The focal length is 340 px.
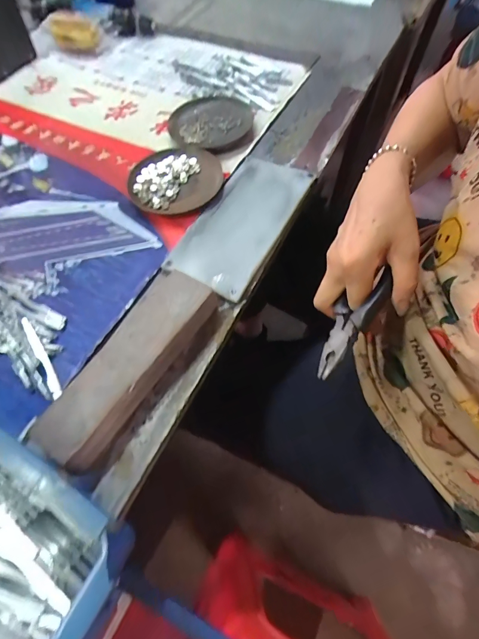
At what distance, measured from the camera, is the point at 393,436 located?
35.9 centimetres

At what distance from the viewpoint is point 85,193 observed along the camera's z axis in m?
0.428

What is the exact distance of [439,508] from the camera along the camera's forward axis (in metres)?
0.357

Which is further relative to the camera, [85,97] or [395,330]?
[85,97]

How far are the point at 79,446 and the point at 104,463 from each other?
0.103 ft

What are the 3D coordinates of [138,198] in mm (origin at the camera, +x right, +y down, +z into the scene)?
(-119, -143, 401)

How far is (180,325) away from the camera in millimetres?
299

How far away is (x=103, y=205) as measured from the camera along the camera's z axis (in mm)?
419

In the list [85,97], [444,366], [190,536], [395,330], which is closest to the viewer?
[444,366]

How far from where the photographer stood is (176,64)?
1.825ft

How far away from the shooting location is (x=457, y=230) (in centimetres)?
28.5

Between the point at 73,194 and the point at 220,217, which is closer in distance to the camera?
the point at 220,217

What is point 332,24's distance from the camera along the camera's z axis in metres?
0.618

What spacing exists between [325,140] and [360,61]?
21.9 cm

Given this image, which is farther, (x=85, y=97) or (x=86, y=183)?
(x=85, y=97)

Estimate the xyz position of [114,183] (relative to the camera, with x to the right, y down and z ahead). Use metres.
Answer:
(-0.182, -0.199, 0.494)

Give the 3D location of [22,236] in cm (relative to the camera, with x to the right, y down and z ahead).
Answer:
(-25.8, -9.9, 40.2)

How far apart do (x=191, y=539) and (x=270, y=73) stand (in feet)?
3.229

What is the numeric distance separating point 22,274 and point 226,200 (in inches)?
9.63

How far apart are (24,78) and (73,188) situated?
0.352 meters

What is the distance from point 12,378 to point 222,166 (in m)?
0.332

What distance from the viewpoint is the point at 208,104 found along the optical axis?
0.488 metres

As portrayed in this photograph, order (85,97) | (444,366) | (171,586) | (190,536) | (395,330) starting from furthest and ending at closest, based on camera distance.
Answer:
(190,536) → (171,586) → (85,97) → (395,330) → (444,366)
